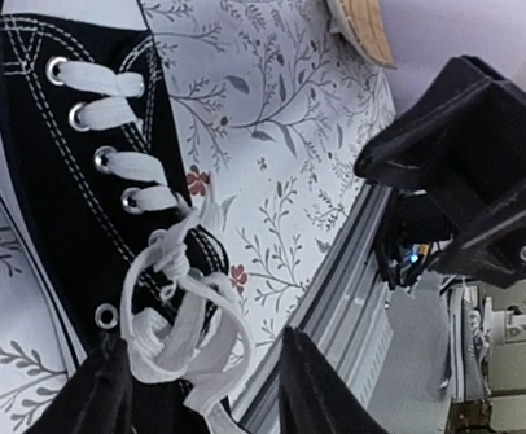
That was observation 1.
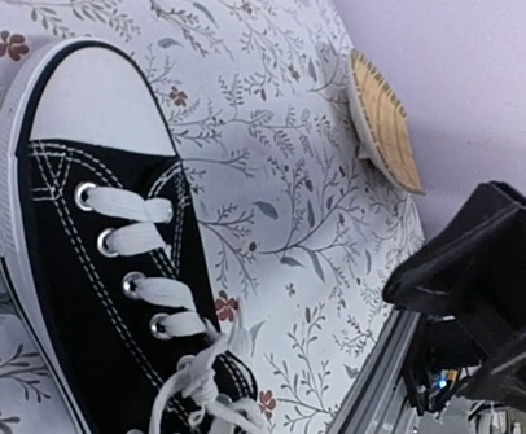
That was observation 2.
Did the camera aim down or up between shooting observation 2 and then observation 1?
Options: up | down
down
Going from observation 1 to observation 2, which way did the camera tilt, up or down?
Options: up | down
up
